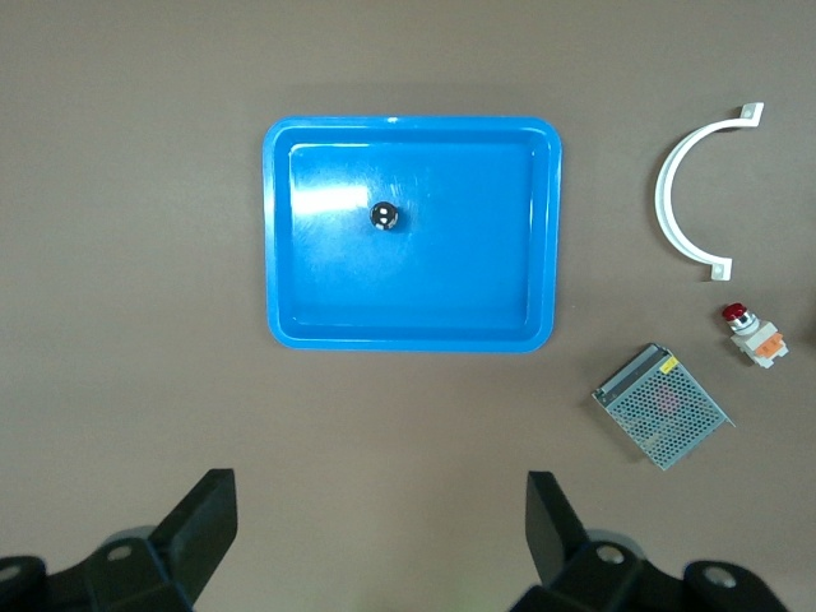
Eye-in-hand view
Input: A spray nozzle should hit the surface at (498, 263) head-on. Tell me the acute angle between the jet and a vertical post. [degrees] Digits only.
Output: 0
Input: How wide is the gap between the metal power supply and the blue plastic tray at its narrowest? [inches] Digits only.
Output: 3.7
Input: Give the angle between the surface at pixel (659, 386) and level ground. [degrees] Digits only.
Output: 3
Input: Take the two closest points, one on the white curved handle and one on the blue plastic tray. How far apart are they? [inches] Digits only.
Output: 4.5
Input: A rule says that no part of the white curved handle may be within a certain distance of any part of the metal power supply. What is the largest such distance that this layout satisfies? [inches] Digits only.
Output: 3.9
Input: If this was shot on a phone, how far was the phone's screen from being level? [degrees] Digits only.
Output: 9
